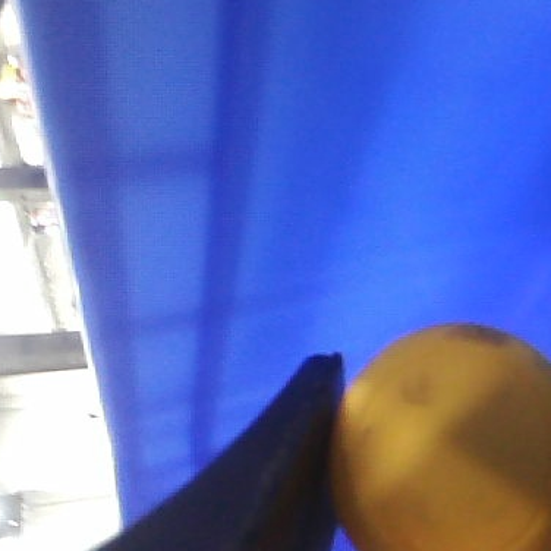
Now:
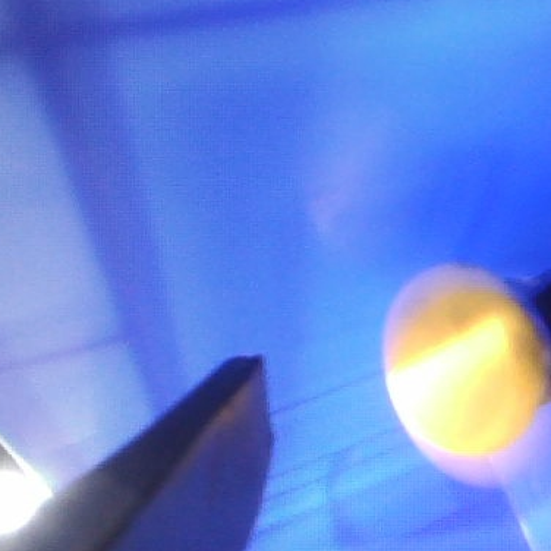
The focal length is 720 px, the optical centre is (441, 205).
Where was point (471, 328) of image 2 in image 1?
moved
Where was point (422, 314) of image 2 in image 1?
moved
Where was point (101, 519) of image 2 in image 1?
on the gripper
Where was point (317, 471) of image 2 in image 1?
hidden
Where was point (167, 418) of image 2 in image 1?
on the gripper
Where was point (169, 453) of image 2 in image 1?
on the gripper
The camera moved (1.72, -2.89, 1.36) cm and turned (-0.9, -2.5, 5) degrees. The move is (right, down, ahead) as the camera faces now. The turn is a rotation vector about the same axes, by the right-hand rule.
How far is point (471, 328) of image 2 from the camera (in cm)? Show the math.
Same point in image 1: it moved, so can't triangulate
Depth ≈ 13.0 cm
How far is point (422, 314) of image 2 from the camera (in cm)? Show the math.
Same point in image 1: it moved, so can't triangulate
Depth ≈ 13.5 cm
